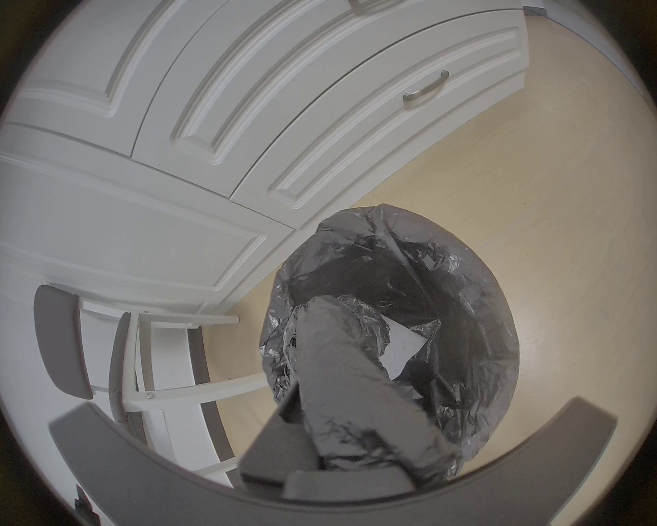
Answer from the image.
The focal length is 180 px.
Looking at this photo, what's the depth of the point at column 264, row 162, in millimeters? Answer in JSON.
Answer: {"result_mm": 260}
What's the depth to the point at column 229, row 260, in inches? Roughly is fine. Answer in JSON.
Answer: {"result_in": 17}
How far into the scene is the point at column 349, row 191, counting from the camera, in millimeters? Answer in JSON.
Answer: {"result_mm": 395}
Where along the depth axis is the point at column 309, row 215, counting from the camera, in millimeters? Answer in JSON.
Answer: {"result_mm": 409}
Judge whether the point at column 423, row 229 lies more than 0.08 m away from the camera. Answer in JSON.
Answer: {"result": true}
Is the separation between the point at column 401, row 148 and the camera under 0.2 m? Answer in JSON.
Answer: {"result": false}
